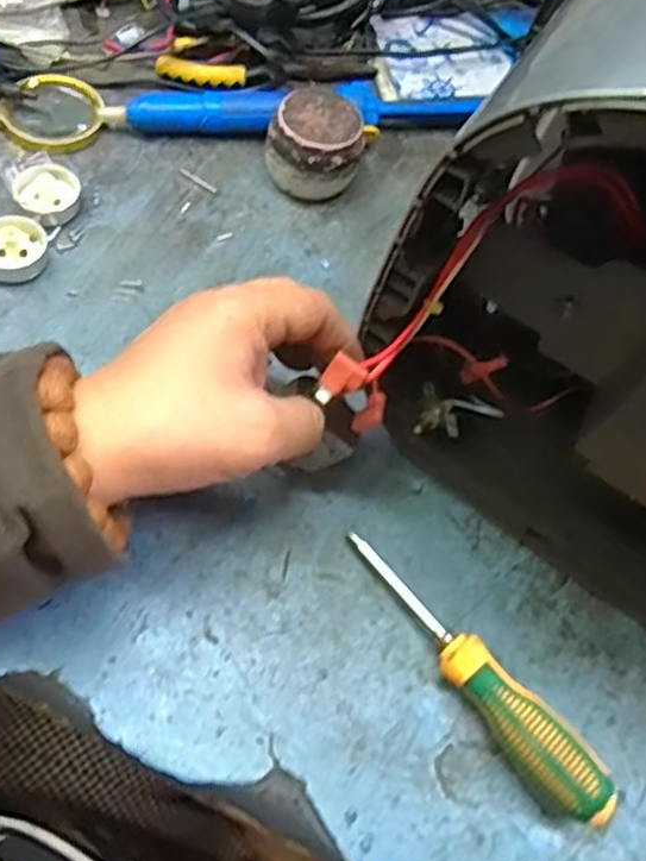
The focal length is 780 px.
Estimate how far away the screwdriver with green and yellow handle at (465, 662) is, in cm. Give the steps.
Edges: (347, 533), (607, 822)
Physical size ≈ 18.1 cm
Apparent size = √((607 - 347)² + (822 - 533)²) = 389 px
Depth = focal length × physical size / apparent size = 780 × 18.1 / 389 = 36.3 cm
